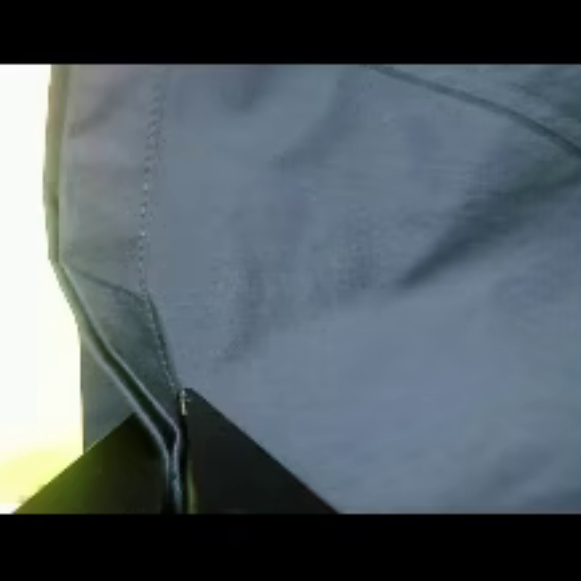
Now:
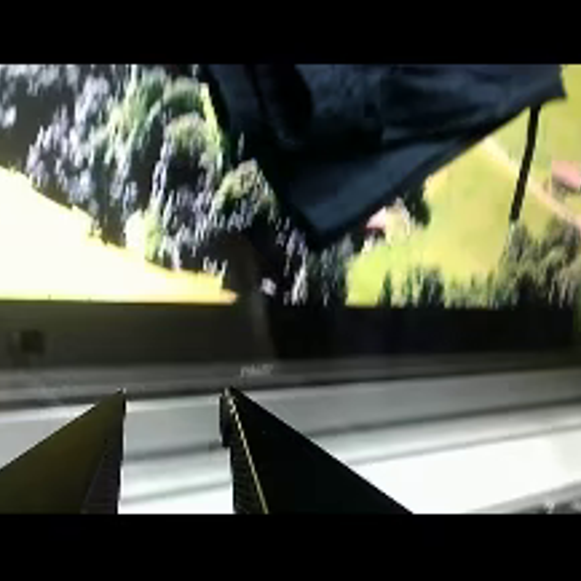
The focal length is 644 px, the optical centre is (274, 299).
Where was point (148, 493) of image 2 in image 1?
out of view
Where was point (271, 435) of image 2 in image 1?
on the gripper
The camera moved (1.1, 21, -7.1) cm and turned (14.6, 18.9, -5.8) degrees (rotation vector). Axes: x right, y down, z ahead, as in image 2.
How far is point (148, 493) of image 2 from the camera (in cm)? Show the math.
Same point in image 1: out of view, so can't triangulate
Depth by eye ≈ 31.9 cm
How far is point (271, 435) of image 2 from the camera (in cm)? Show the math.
Same point in image 1: it moves with the camera, so can't triangulate
Depth by eye ≈ 13.1 cm
